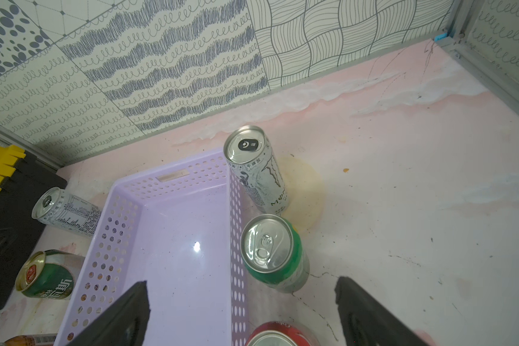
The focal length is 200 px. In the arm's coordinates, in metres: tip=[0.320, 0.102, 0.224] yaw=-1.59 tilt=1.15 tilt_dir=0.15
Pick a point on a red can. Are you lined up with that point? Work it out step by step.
Red can: at (280, 341)
Going straight down, the gripper lands at: (300, 321)
Offset right in the picture: about -0.004 m
Offset up in the picture: about -0.018 m
Picture right, in the arm's axes = (cos(yaw), sin(yaw)) = (cos(-1.59), sin(-1.59)) = (-0.019, -1.000)
Picture up, in the arm's axes = (-sin(yaw), cos(yaw)) = (1.000, -0.019)
Move = offset right * picture right + offset up * picture up = -0.004 * (-0.019, -1.000) + (-0.018) * (1.000, -0.019) = (-0.018, 0.004) m
Goal = tip + move = (0.320, 0.102) + (-0.018, 0.004) = (0.302, 0.106) m
Length of the move = sqrt((-0.018)^2 + 0.004^2) = 0.018 m
Lined up (within 0.02 m)? 0.018 < 0.02, so yes
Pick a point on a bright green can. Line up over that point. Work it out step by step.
Bright green can: at (274, 251)
Going straight down, the gripper lands at: (300, 321)
Offset right in the picture: about -0.002 m
Offset up in the picture: about 0.046 m
Picture right, in the arm's axes = (cos(yaw), sin(yaw)) = (cos(-1.59), sin(-1.59)) = (-0.019, -1.000)
Picture up, in the arm's axes = (-sin(yaw), cos(yaw)) = (1.000, -0.019)
Move = offset right * picture right + offset up * picture up = -0.002 * (-0.019, -1.000) + 0.046 * (1.000, -0.019) = (0.046, 0.001) m
Goal = tip + move = (0.320, 0.102) + (0.046, 0.001) = (0.366, 0.103) m
Length of the move = sqrt(0.046^2 + 0.001^2) = 0.046 m
Lined up to begin with (within 0.02 m)? 0.046 >= 0.02, so no
